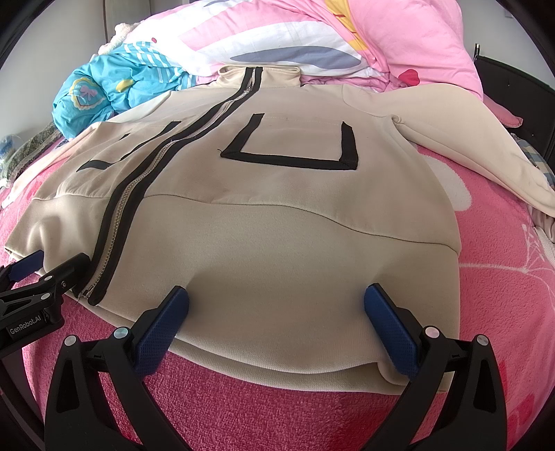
Camera distance of the spot at pixel [283, 338]? The spot at pixel [283, 338] sits about 3.1 inches away.
How much distance lies between the spot at pixel [325, 249] and the spot at pixel [426, 299], point to point? Somewhere around 2.5 inches.
How far away does the spot at pixel [325, 249] sit from the point where this was shot? Its depth is about 4.0 inches.
Camera distance of the spot at pixel [134, 275]? Approximately 3.7 inches.
What's the camera depth reading for the spot at pixel [426, 299]? About 3.4 inches.
Let me know the depth of the spot at pixel [306, 262]. Approximately 3.9 inches.
